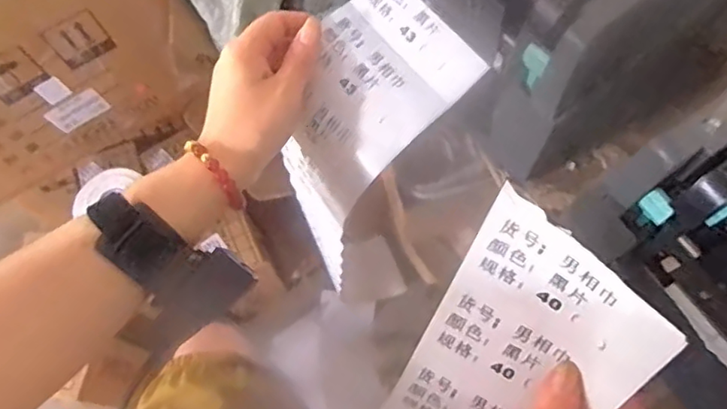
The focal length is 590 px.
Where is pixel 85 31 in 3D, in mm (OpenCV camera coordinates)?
(-334, -207, 699)

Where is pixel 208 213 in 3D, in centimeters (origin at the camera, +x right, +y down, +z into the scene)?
(-9.5, 0.6, 35.9)

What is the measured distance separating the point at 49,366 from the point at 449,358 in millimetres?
223

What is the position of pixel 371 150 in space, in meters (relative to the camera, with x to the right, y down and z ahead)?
(0.005, -0.035, 0.385)

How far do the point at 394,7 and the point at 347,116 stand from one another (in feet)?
0.260

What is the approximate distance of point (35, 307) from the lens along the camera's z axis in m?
0.316

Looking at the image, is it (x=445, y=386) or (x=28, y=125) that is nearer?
(x=445, y=386)

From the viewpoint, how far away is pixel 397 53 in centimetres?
38.4

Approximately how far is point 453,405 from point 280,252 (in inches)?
31.07

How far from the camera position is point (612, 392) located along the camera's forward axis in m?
0.283

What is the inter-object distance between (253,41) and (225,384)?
40.7 cm

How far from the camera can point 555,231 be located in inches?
11.05

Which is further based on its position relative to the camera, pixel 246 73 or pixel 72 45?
pixel 72 45

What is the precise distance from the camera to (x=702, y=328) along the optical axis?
0.304 meters

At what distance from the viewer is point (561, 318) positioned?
297 mm

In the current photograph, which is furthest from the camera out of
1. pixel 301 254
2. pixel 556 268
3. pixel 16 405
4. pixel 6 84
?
pixel 301 254

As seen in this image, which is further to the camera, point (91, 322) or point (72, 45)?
point (72, 45)

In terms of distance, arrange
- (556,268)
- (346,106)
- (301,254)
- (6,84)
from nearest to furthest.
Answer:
1. (556,268)
2. (346,106)
3. (6,84)
4. (301,254)

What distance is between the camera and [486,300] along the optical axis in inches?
12.30

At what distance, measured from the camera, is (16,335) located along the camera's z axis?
31.1 cm

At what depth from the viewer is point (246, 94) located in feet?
1.154

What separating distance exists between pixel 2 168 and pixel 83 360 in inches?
22.97
